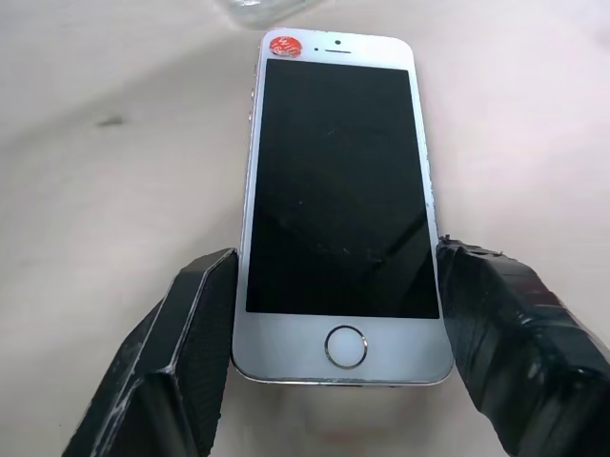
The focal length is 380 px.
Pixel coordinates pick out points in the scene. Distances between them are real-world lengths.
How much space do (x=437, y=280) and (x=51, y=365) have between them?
101mm

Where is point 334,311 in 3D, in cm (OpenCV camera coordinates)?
(0.9, 2.1, 9.4)

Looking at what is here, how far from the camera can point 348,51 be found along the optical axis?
0.436 feet

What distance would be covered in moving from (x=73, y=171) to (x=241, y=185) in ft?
0.174

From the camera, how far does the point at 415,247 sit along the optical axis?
0.103 metres

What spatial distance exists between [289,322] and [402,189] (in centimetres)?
5.1

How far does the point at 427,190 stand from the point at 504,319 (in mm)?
53

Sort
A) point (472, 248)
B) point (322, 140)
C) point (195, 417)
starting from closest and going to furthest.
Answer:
point (195, 417) → point (472, 248) → point (322, 140)

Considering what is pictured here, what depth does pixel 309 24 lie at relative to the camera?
0.149m

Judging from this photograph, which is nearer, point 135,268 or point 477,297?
point 477,297

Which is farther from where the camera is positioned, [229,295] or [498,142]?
[498,142]

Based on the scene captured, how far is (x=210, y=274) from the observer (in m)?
0.077

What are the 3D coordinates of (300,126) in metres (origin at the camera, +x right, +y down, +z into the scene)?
(0.000, -0.032, 0.117)

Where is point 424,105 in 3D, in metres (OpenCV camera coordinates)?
(0.044, -0.044, 0.133)

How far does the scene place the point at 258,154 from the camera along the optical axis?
0.366ft

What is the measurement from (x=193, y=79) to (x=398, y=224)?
3.47 inches

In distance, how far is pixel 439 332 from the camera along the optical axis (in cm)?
9.3

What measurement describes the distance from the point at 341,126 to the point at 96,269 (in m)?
0.083

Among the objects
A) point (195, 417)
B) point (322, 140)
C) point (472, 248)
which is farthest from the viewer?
point (322, 140)

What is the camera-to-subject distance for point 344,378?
8.9 centimetres

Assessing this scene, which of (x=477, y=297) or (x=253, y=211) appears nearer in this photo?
(x=477, y=297)

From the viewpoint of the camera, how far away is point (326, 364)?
90 mm

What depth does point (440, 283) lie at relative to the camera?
9.8 cm
